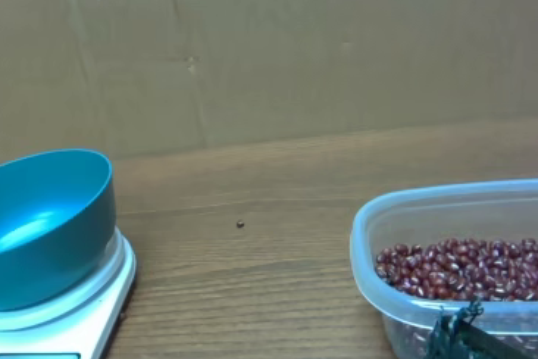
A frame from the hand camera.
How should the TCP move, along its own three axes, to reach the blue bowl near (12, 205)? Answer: Left: 17.9 cm / down: 15.2 cm / forward: 32.1 cm.
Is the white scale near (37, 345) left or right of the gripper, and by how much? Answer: Left: 11.8 cm.
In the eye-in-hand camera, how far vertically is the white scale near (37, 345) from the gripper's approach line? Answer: Down: 18.9 cm.
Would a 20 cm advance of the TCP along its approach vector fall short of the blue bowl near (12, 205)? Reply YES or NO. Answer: YES.
